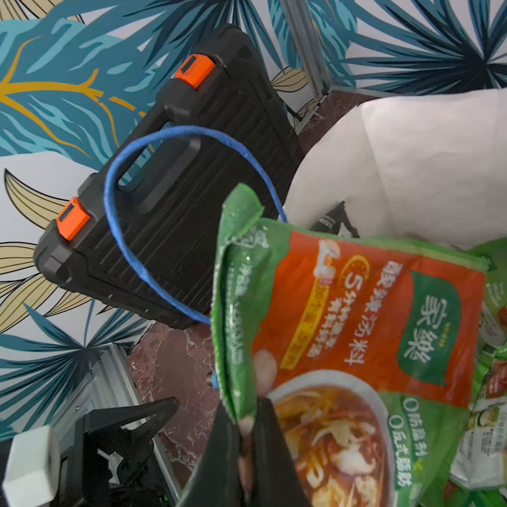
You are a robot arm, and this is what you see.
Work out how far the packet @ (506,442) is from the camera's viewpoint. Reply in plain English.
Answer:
The estimated depth of the packet @ (506,442) from the camera is 18.7 cm.
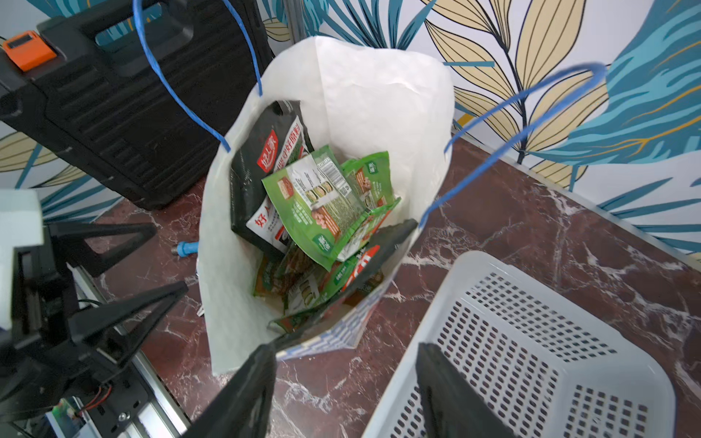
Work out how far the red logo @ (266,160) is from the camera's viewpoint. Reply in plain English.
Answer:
The estimated depth of the red logo @ (266,160) from the camera is 27.2 cm.
